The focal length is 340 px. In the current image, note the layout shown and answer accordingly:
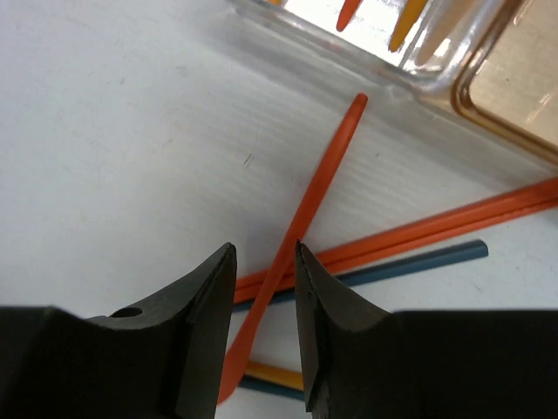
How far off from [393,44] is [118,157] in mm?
135

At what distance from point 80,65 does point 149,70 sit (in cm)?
3.4

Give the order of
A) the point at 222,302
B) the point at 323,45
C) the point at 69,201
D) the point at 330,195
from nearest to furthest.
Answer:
the point at 222,302 → the point at 323,45 → the point at 330,195 → the point at 69,201

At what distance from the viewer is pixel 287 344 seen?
0.189m

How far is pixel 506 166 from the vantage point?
5.59 inches

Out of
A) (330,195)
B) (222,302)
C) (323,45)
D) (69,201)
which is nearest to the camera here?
(222,302)

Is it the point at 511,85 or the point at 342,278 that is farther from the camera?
the point at 342,278

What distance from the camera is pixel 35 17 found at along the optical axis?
6.00 inches

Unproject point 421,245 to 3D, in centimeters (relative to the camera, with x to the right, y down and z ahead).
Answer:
(6.6, 1.4, 15.8)

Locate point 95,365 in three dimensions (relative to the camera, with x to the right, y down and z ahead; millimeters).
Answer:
(-23, 19, 42)

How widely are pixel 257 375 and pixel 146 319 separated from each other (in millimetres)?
149

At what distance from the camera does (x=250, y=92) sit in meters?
0.149

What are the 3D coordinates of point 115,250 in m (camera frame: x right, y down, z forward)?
(-0.090, 0.019, 0.187)

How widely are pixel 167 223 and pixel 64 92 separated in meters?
0.079

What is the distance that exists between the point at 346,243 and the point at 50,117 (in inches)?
6.23

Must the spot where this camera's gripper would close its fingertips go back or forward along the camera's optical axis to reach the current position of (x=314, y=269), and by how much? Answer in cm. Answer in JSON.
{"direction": "back", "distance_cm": 3.9}

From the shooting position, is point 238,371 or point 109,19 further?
point 238,371

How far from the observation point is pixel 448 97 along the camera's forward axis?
0.136 meters

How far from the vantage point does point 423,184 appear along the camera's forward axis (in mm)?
150

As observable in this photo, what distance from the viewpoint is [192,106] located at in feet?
0.507

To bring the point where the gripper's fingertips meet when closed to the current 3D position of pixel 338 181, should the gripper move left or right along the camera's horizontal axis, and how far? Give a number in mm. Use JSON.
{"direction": "right", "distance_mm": 33}

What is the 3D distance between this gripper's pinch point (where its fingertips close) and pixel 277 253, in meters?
0.023

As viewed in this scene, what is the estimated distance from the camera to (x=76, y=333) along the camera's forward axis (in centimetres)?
3.8

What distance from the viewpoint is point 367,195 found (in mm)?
155

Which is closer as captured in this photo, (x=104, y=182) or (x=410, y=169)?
(x=410, y=169)

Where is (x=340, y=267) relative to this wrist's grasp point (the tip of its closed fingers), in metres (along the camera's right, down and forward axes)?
(0.036, 0.009, 0.019)

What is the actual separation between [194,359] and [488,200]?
13.7 cm
